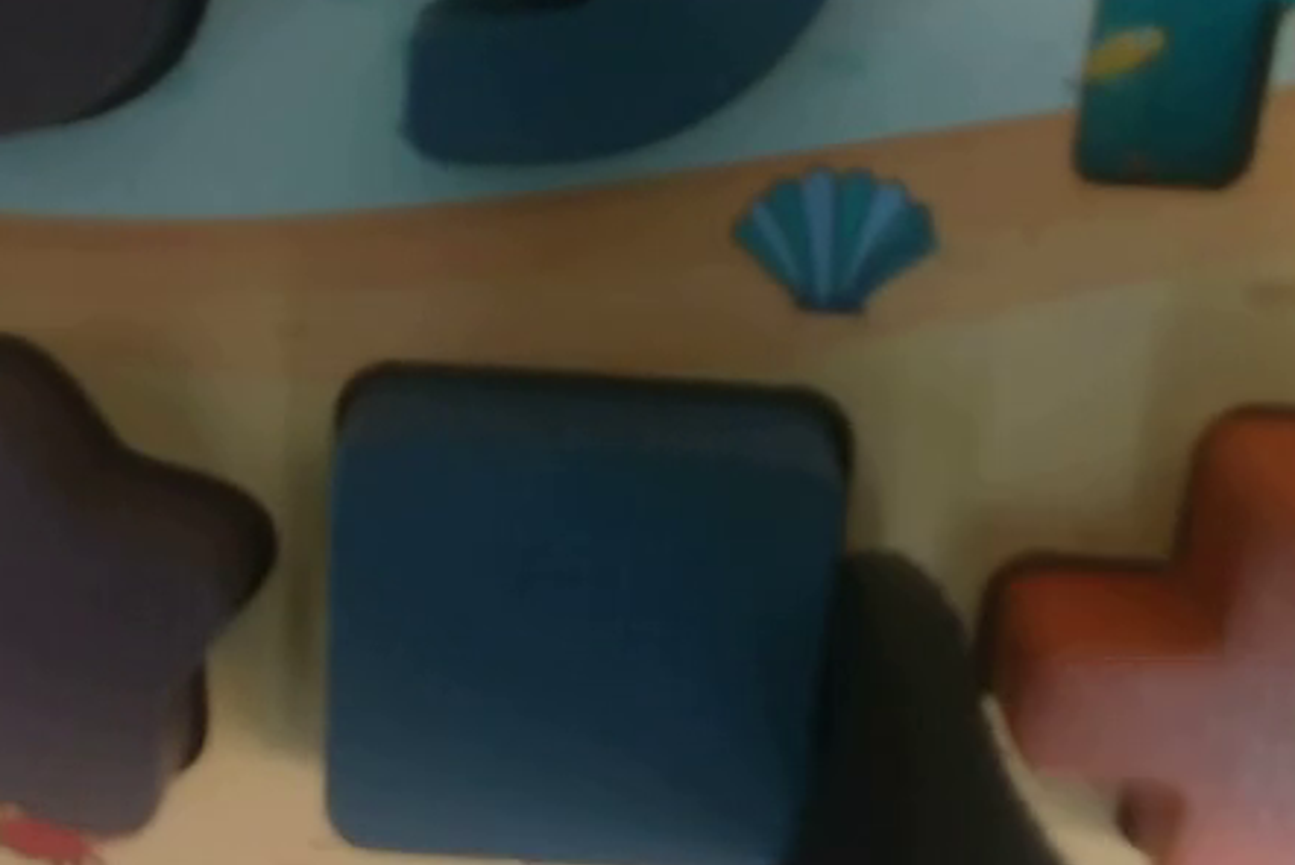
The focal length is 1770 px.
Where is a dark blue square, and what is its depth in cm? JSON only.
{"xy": [575, 611], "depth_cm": 11.5}
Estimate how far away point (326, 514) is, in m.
0.12
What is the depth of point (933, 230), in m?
0.11
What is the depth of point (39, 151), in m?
0.11
